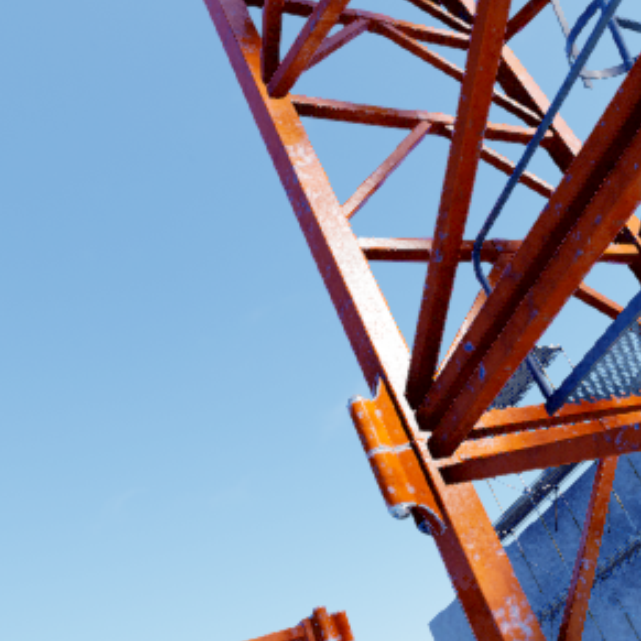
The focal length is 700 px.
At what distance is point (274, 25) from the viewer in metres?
4.35

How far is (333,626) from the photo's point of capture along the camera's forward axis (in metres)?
5.08

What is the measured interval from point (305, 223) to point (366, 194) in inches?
18.0

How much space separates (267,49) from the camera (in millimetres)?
4381

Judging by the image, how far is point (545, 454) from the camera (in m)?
2.22

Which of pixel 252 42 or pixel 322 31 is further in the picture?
pixel 252 42

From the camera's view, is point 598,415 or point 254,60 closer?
point 598,415

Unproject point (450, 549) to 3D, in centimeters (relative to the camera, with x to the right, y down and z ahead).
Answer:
(53, 92, 269)

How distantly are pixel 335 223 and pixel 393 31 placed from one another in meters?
2.60

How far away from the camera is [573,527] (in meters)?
26.8

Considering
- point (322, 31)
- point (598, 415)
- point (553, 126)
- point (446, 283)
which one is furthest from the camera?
point (553, 126)

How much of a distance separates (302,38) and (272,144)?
2.00ft

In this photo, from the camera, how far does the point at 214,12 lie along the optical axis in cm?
507

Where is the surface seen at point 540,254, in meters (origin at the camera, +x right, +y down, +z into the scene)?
(0.72, -0.21, 2.23)

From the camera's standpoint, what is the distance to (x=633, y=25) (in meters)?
3.94

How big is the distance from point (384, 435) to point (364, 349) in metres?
0.49

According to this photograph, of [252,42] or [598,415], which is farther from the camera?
[252,42]

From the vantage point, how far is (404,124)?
4847 millimetres

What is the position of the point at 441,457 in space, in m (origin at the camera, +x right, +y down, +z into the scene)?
(0.52, 0.58, 2.86)

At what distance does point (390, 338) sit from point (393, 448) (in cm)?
58

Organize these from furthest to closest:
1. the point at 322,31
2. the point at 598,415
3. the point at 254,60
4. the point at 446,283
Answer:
the point at 254,60
the point at 322,31
the point at 598,415
the point at 446,283

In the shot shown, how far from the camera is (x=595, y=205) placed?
1.98 meters

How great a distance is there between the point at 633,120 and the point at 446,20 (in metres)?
4.80
